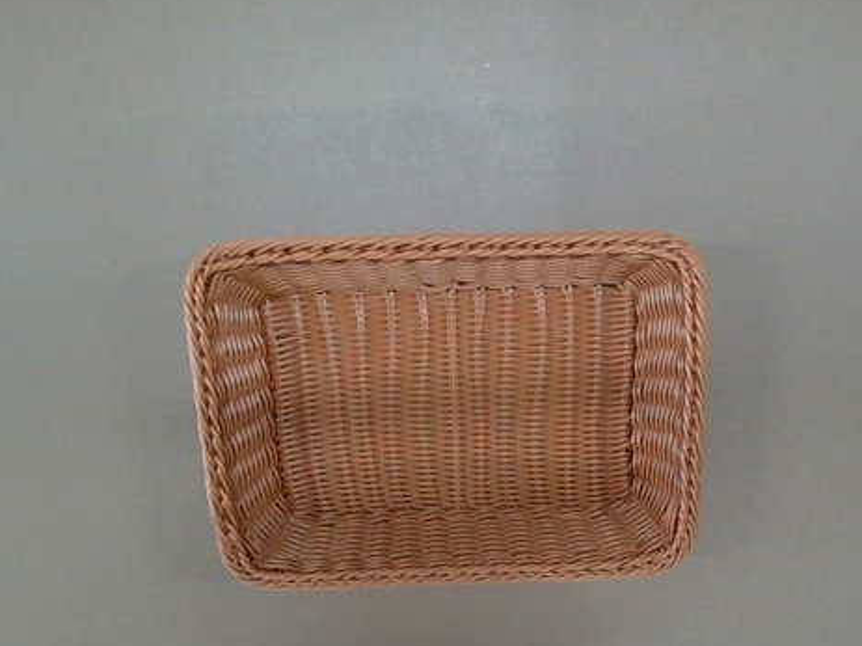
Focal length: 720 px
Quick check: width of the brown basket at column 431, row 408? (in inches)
9.4 inches
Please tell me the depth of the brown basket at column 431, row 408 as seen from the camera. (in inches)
21.5 inches
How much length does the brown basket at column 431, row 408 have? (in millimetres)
341 millimetres
